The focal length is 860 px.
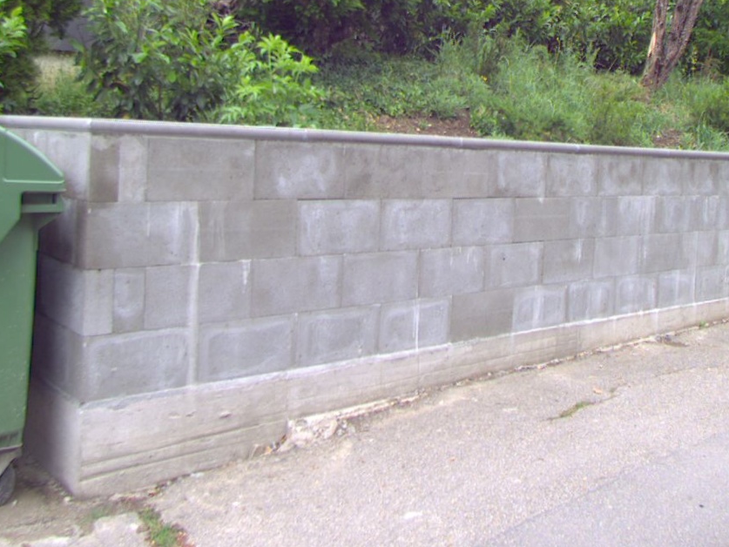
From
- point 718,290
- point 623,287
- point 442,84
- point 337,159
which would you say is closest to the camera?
point 337,159

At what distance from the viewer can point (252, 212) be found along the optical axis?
3784mm

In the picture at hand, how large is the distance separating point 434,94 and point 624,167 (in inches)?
82.0

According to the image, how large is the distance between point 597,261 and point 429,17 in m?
4.44

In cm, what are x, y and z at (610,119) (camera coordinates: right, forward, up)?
(217, 742, 130)

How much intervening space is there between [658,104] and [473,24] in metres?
2.23

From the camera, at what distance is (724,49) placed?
11581 mm

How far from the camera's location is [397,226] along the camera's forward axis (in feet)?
14.2

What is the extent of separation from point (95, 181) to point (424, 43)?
224 inches

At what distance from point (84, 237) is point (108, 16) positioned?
211cm

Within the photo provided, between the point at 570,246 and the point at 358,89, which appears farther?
the point at 358,89

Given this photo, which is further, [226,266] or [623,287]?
[623,287]

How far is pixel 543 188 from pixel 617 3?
23.0 ft

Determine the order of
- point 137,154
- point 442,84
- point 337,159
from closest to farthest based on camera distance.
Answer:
point 137,154, point 337,159, point 442,84

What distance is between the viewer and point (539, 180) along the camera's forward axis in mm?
4934

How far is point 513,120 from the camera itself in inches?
266

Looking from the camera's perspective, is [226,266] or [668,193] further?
[668,193]

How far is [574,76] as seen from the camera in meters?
8.68

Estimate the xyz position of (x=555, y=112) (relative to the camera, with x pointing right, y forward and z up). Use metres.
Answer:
(1.50, 6.65, 1.21)

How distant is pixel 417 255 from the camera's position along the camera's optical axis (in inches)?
175

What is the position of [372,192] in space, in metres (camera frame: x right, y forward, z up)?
(0.04, 4.19, 0.38)

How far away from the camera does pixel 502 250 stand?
15.8 ft

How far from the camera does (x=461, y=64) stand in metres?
7.84
